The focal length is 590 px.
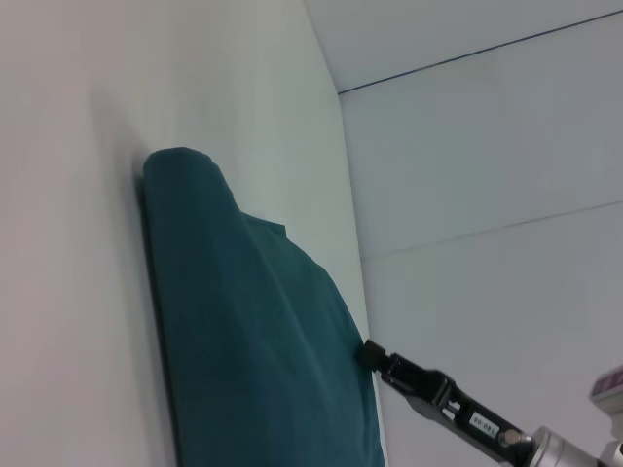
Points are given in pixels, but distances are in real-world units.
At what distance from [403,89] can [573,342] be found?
553mm

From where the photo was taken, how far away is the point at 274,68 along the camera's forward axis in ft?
2.240

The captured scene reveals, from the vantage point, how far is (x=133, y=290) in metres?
0.278

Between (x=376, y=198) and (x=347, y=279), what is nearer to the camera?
(x=347, y=279)

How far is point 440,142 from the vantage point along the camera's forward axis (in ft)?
3.420

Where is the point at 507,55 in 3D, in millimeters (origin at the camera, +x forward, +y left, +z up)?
(1065, -360, 324)

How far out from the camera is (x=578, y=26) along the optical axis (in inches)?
40.85

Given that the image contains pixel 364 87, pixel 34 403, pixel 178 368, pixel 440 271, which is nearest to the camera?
pixel 34 403

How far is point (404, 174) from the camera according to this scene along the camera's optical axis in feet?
3.425

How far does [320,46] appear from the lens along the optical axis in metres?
1.066

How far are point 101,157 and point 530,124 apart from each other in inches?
34.14

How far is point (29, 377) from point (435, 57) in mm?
1028

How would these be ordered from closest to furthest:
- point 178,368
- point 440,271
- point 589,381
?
point 178,368
point 589,381
point 440,271

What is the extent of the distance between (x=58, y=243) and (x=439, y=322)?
74.2 centimetres

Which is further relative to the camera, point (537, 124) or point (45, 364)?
point (537, 124)

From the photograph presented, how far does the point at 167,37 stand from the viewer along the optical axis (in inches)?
15.42

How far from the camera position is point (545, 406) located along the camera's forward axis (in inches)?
31.20

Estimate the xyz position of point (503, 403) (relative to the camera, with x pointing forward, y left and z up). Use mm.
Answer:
(814, -270, -226)

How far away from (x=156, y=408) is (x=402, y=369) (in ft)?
0.852

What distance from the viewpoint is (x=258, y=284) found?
0.296 m

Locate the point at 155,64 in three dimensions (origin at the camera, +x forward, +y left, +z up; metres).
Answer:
(0.362, 0.091, 0.105)

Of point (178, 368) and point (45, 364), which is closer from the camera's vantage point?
point (45, 364)

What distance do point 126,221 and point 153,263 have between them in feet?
0.079
